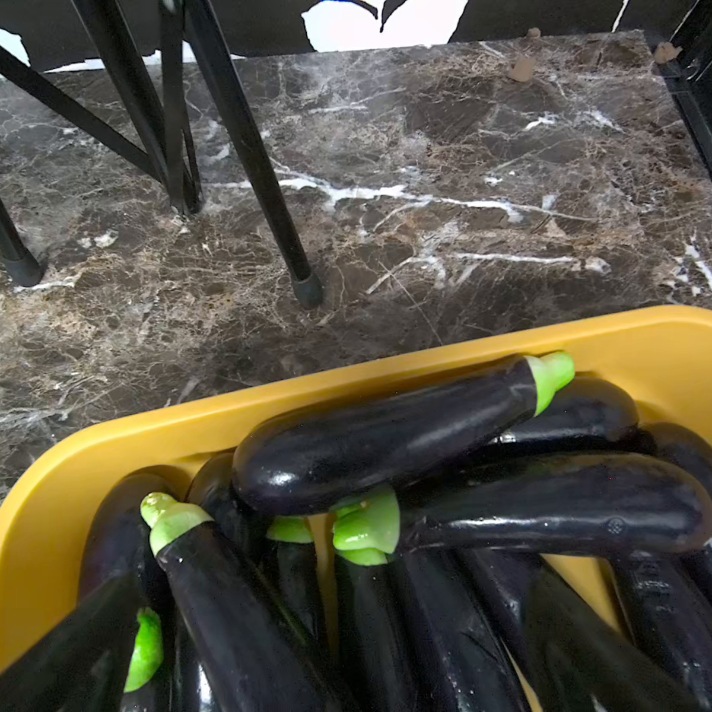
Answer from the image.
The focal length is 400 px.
> Looking at the image, are the gripper's fingertips to the left or to the right of the yellow tray near (x=705, y=377)?
left
> Looking at the picture, would you say the yellow tray near (x=705, y=377) is left or right of the eggplant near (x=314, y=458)?
right
